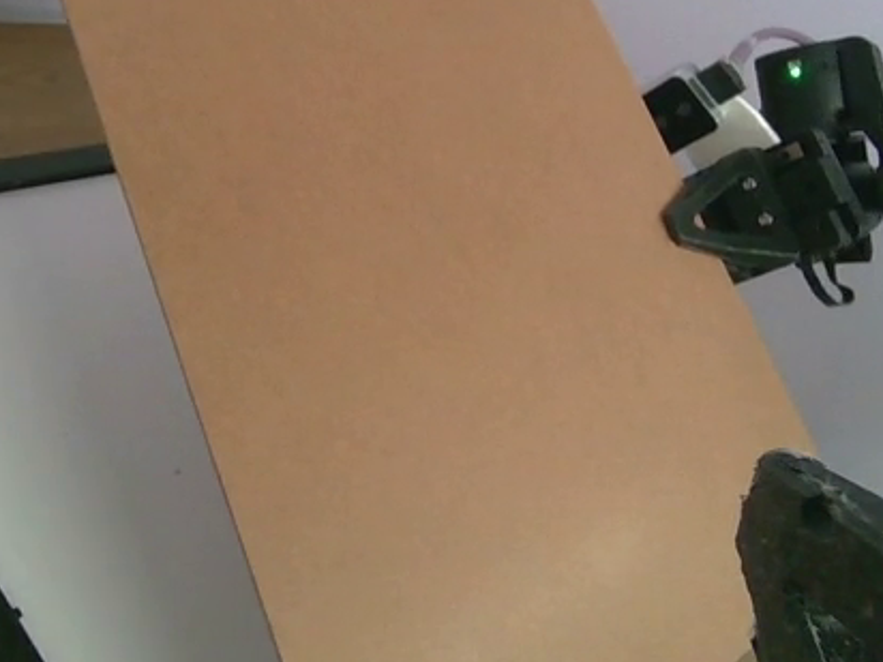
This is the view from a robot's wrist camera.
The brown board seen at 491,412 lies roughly 10 inches from the fingertips.
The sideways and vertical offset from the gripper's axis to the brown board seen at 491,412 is 2 inches right and 6 inches down.
